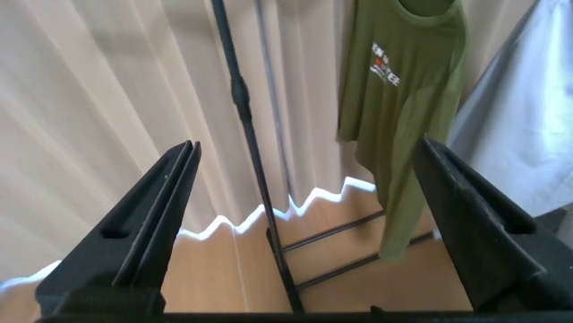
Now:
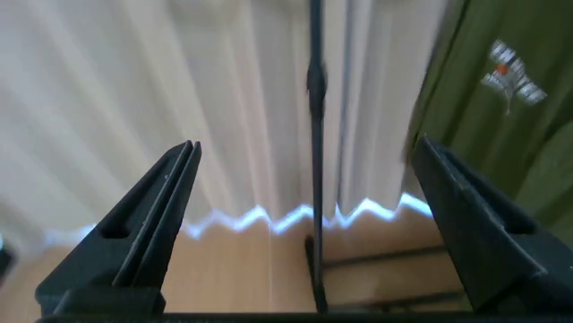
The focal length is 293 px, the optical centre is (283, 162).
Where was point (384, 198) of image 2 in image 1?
[329, 184]
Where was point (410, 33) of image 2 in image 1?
[314, 43]
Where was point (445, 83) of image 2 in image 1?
[348, 79]
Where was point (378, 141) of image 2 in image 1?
[310, 134]
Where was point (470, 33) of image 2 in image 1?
[355, 39]
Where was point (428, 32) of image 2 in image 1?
[327, 41]
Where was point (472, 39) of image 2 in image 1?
[357, 44]
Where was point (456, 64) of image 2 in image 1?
[351, 63]
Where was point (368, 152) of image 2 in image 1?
[305, 145]
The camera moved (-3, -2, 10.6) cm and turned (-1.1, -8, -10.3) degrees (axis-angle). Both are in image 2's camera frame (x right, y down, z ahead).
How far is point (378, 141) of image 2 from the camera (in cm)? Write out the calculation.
In image 1: (310, 134)
Lens distortion: small
Without the rotation = (310, 134) rotated by (1.1, 8, 10.3) degrees = (357, 137)
Shift in x = 357 - 378 = -21 px
Pixels from centre = 357 - 283 = 74 px
Depth = (focal length * move right - pixels from centre * move ahead) / shift = (293 * (-3) - 74 * 10.6) / (-21) = (-879 - 784.4) / (-21) = -1663.4 / (-21) = 79.2 cm
